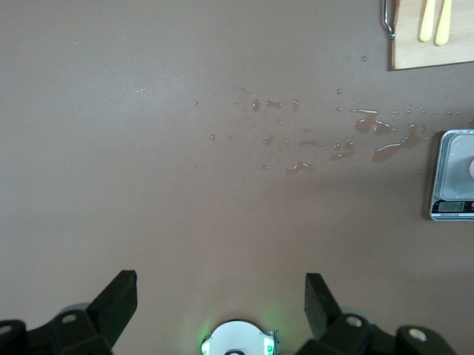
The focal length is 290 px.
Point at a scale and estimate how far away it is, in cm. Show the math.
Pixel: (453, 188)
Edge pixels: (452, 130), (452, 220)
Size in the image = 220 - 130 = 90 px
Physical size ~ 20.2 cm
Distance from the camera = focal length * physical size / size in the image = 290 * 20.2 / 90 = 65.1 cm
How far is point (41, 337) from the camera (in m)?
0.10
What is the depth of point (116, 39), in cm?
57.6
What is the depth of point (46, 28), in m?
0.57
